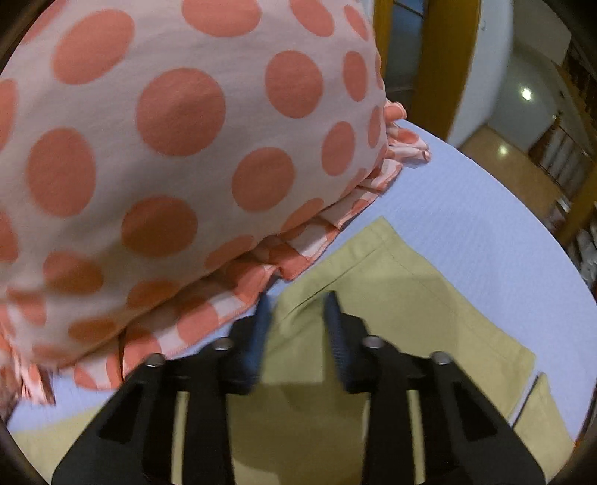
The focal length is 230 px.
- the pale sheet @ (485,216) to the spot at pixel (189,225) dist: 9 inches.
